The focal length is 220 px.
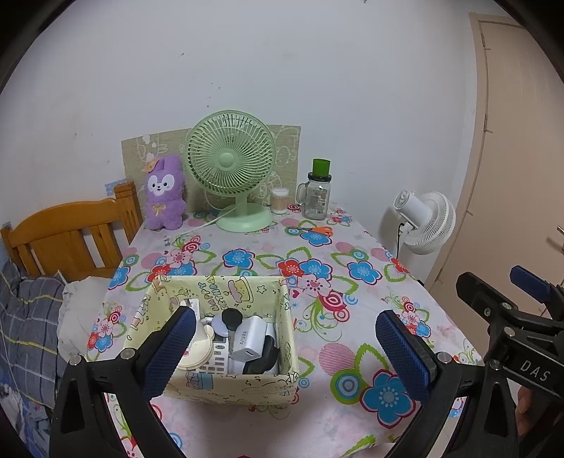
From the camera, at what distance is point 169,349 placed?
78mm

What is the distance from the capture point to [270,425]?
203 millimetres

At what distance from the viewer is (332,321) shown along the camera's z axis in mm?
356

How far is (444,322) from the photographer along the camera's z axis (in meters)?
0.336

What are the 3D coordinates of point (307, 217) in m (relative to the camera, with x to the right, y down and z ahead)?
(0.076, -0.093, 0.691)

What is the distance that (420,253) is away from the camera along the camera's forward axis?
785 millimetres

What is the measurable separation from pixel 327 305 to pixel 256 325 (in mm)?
153

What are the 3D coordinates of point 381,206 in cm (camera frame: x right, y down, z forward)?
(44.7, -18.3, 90.7)

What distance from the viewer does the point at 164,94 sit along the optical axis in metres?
0.462

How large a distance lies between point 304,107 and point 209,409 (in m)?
0.796

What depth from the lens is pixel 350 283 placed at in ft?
1.442

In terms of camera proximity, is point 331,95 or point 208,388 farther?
point 331,95

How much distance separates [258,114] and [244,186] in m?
0.280

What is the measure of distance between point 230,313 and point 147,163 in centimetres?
57.5

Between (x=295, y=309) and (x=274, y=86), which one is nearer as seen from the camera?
(x=295, y=309)

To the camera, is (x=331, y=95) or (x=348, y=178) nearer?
(x=331, y=95)

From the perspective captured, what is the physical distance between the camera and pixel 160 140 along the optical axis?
0.540m

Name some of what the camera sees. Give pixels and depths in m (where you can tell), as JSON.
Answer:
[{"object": "black key", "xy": [231, 321], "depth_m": 0.294}, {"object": "purple plush", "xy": [164, 192], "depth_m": 0.547}, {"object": "wooden headboard", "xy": [70, 234]}, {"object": "green desk fan", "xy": [231, 165], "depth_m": 0.451}, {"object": "green-lidded glass jar", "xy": [317, 192]}, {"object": "white charger", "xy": [248, 339], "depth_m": 0.260}]
